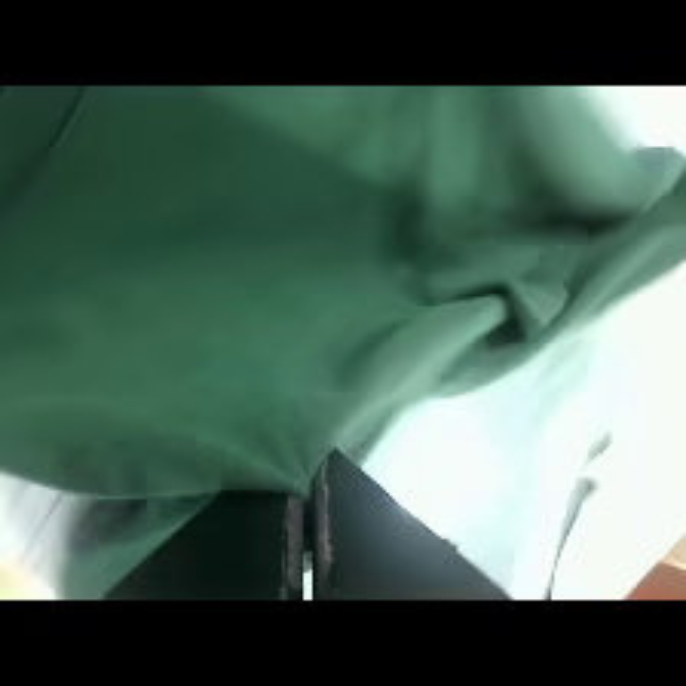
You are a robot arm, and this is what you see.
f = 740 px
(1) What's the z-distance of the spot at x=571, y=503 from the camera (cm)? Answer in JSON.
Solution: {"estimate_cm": 78}
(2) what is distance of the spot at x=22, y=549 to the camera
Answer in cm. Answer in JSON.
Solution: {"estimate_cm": 27}
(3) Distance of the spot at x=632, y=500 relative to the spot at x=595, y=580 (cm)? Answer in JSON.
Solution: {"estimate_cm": 13}
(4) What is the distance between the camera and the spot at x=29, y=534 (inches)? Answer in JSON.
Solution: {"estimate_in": 11}
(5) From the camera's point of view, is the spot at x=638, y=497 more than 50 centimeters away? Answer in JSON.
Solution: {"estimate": true}
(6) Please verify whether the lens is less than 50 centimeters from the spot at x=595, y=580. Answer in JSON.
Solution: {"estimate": false}
